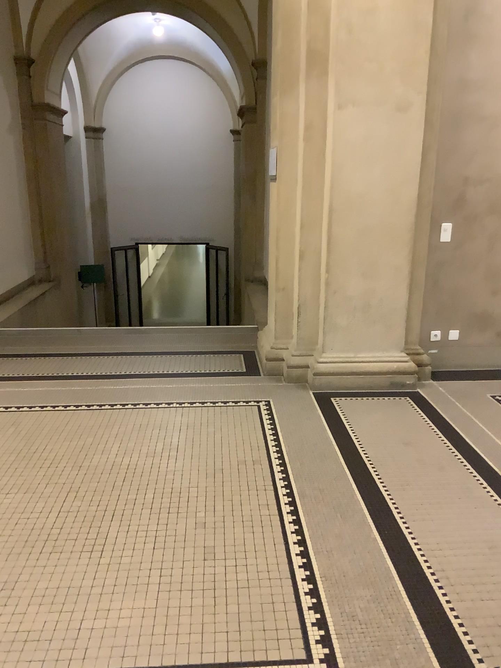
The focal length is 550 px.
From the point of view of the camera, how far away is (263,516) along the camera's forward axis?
2.67 meters

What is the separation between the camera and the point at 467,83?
4.18m

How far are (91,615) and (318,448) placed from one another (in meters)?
1.67

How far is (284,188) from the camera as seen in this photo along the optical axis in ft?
14.5

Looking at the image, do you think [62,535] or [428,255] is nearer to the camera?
[62,535]

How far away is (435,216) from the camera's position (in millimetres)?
4383

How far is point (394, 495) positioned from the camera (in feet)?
9.33

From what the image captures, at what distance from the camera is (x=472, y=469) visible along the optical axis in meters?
3.11

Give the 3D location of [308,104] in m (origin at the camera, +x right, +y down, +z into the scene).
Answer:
(0.43, -1.64, 4.09)

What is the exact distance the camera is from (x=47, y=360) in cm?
485

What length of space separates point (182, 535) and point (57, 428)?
1.47 meters

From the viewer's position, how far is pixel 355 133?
3.88m

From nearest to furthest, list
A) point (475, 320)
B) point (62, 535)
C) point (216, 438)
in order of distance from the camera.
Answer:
1. point (62, 535)
2. point (216, 438)
3. point (475, 320)

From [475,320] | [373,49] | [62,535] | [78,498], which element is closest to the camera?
[62,535]

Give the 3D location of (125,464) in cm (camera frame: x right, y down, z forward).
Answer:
(-70, 78, 315)

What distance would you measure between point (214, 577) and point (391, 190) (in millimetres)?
2923

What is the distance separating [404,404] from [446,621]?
2.07 meters

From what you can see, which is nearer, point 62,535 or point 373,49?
point 62,535

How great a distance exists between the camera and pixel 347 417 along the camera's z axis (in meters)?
3.79

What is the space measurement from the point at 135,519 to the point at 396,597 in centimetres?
122

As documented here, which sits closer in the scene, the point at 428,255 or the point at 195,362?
the point at 428,255

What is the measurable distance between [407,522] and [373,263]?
207cm

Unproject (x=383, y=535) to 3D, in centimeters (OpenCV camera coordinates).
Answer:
(61, 95, 253)
